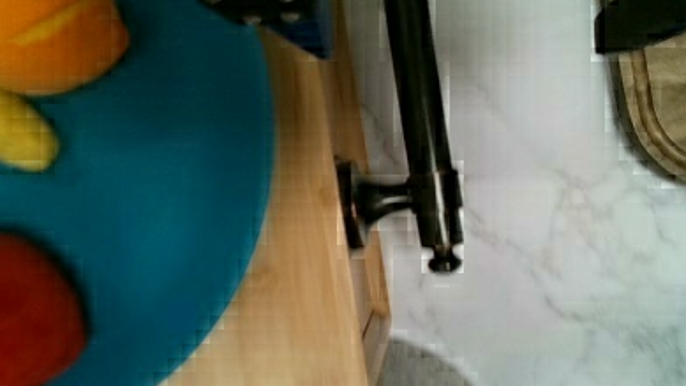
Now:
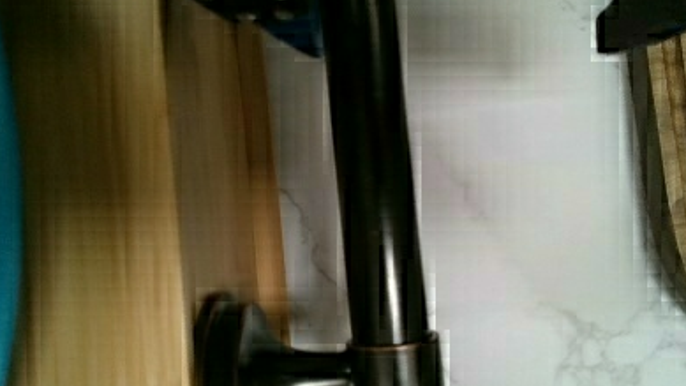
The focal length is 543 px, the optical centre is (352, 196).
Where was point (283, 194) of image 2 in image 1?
[362, 107]
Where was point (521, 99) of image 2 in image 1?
[522, 25]
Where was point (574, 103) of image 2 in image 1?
[560, 24]
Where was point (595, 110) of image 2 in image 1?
[576, 28]
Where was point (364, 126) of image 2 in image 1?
[408, 52]
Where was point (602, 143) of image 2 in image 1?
[581, 51]
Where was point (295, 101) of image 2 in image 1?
[365, 42]
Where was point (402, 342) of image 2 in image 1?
[436, 170]
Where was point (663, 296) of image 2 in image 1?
[627, 156]
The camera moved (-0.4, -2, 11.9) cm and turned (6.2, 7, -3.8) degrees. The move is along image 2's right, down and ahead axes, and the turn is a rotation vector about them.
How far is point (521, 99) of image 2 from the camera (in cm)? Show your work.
Same point in image 1: (522, 25)
Lens distortion: small
Corrected for the turn = (522, 25) rotated by (-6.2, -7, 3.8) degrees = (456, 101)
Shift in x = 456 - 521 = -65 px
Pixels from centre = 456 - 352 = 104 px
Depth = (focal length * move right - pixels from centre * move ahead) / shift = (543 * (-0.4) - 104 * 11.9) / (-65) = (-217.2 - 1237.6) / (-65) = -1454.8 / (-65) = 22.4 cm
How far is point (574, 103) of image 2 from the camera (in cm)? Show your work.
Same point in image 1: (560, 24)
Lens distortion: small
Corrected for the turn = (560, 24) rotated by (-6.2, -7, 3.8) degrees = (491, 103)
Shift in x = 491 - 574 = -83 px
Pixels from centre = 491 - 352 = 139 px
Depth = (focal length * move right - pixels from centre * move ahead) / shift = (543 * (-0.4) - 139 * 11.9) / (-83) = (-217.2 - 1654.1) / (-83) = -1871.3 / (-83) = 22.5 cm
